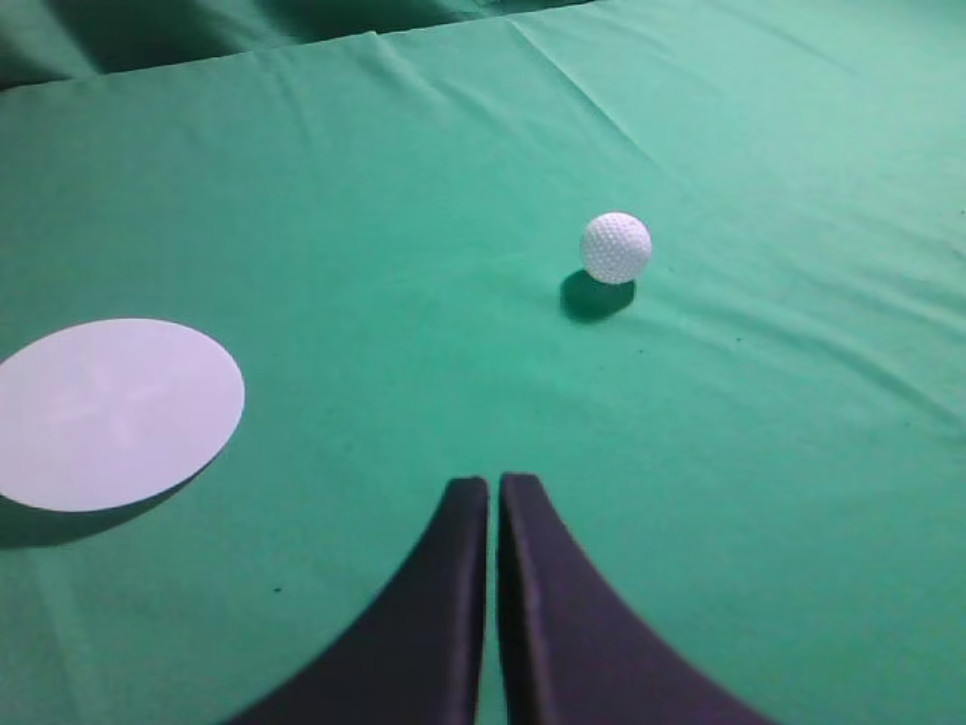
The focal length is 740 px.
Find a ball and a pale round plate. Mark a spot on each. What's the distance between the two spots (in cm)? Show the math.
Ball: pixel (615, 245), depth ≈ 39.9 cm
Pale round plate: pixel (118, 408), depth ≈ 35.2 cm
Gap across the image ≈ 25.6 cm
Depth gap = 39.9 − 35.2 = 4.7 cm
Straight-line distance = √(gap across the image² + depth gap²) = √(25.6² + 4.7²) = 26.0 cm
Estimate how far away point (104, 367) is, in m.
0.369
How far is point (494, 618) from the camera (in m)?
0.106
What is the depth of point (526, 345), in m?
0.392
